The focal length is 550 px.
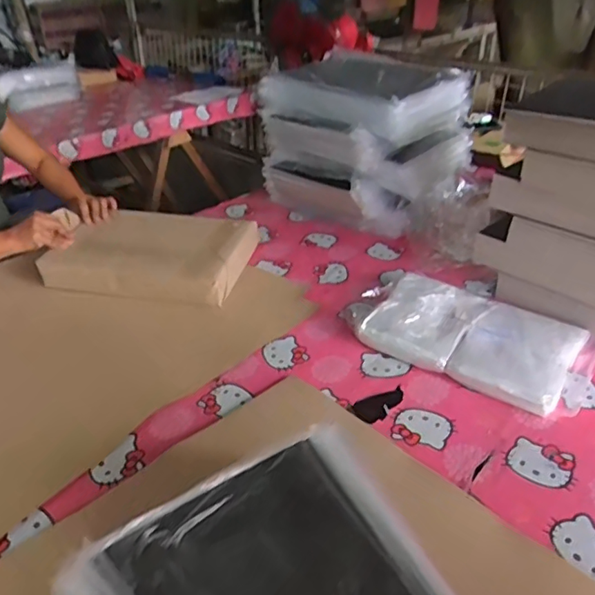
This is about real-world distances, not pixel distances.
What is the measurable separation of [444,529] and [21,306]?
87.2 cm

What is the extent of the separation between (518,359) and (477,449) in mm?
176

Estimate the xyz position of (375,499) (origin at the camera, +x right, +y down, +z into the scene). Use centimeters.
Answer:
(7.8, 20.2, 54.4)

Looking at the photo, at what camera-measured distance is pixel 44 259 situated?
113.9 cm

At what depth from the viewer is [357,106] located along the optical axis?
1137 millimetres

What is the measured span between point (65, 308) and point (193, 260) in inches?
10.61

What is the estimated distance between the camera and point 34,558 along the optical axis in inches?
24.68

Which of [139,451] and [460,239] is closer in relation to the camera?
[139,451]

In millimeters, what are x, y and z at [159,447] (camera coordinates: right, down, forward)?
(-196, 214, 776)

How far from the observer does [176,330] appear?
1026mm

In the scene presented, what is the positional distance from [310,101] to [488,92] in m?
0.80

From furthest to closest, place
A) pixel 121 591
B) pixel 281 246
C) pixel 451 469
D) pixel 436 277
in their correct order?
1. pixel 281 246
2. pixel 436 277
3. pixel 451 469
4. pixel 121 591

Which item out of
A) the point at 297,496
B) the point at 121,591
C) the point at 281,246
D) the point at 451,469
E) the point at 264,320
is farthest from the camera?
the point at 281,246

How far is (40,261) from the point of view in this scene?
44.68 inches

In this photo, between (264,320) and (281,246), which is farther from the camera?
(281,246)

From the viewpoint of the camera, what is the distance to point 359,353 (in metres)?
0.94

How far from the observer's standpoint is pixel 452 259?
122.0cm

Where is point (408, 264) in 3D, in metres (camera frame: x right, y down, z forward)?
(0.242, -0.071, 1.185)

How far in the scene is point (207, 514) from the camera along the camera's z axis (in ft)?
1.71

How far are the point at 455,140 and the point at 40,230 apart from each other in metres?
0.97

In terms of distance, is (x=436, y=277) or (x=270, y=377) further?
(x=436, y=277)

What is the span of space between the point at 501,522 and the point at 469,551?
54mm

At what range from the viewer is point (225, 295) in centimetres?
106.1
